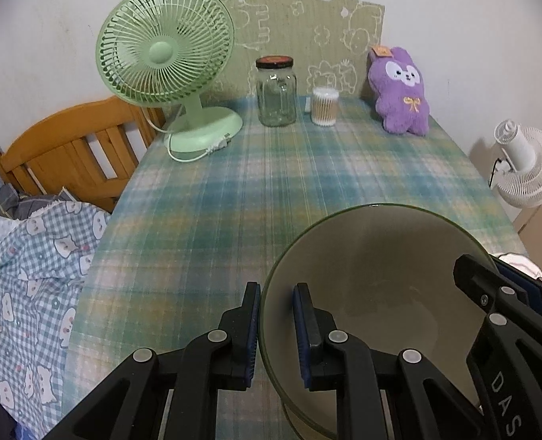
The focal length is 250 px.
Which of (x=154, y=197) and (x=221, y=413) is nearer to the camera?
(x=221, y=413)

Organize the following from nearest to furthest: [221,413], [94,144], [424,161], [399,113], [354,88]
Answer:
1. [221,413]
2. [424,161]
3. [399,113]
4. [354,88]
5. [94,144]

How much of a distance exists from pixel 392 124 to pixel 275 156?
0.878ft

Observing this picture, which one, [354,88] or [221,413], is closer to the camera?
[221,413]

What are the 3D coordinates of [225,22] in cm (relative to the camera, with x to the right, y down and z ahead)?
(-6.9, -29.0, 26.6)

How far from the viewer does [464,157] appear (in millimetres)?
408

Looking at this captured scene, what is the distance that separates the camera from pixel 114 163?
658 mm

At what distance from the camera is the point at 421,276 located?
0.128 meters

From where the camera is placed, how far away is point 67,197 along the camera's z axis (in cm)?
68.9

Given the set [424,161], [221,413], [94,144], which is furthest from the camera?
[94,144]

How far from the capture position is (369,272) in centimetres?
13.9

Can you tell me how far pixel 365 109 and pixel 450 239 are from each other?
0.520 meters

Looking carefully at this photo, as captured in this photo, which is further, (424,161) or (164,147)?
(164,147)

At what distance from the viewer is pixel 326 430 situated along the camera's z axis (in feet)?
0.198

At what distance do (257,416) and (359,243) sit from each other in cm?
18.2

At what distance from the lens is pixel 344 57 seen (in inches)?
18.54

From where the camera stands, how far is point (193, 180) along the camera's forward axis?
387 millimetres

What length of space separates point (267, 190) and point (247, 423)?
30.0 cm

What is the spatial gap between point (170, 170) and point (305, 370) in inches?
16.31

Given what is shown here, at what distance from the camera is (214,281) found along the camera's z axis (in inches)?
10.53

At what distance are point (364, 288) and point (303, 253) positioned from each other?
50mm

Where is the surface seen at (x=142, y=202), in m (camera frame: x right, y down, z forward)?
(-0.210, -0.030, 0.362)

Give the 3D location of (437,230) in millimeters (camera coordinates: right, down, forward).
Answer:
(97, 6, 119)
